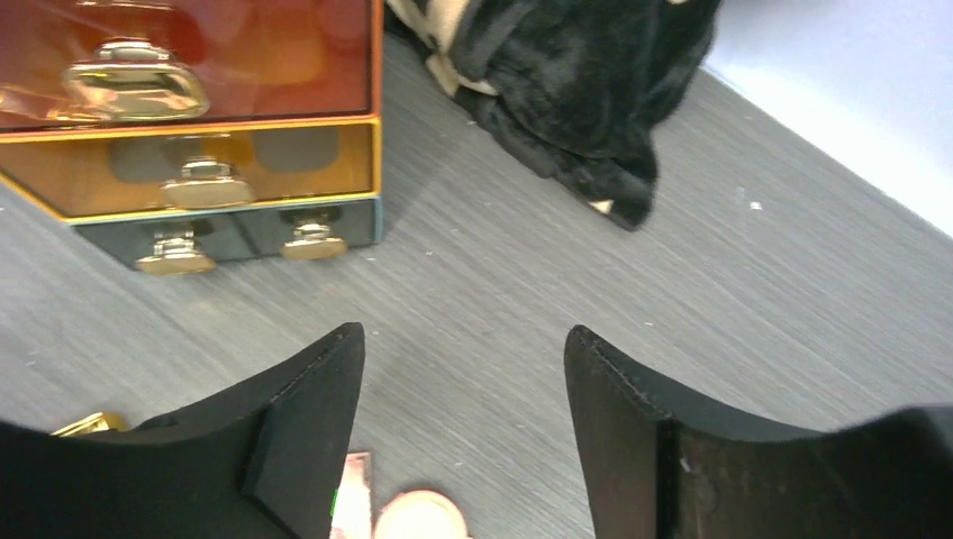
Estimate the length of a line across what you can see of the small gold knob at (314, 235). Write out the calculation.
Real size: about 2.5 cm
Endpoints: (314, 219), (314, 258)
Size in the image = 258 - 219 = 39 px
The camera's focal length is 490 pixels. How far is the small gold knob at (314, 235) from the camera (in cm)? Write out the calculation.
Distance from the camera = focal length * real size / size in the image = 490 * 2.5 / 39 = 31.4 cm
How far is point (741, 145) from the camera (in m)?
0.44
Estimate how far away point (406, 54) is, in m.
0.41
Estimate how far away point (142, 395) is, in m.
0.30
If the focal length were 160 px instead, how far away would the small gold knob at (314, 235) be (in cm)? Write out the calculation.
Distance from the camera = focal length * real size / size in the image = 160 * 2.5 / 39 = 10.3 cm
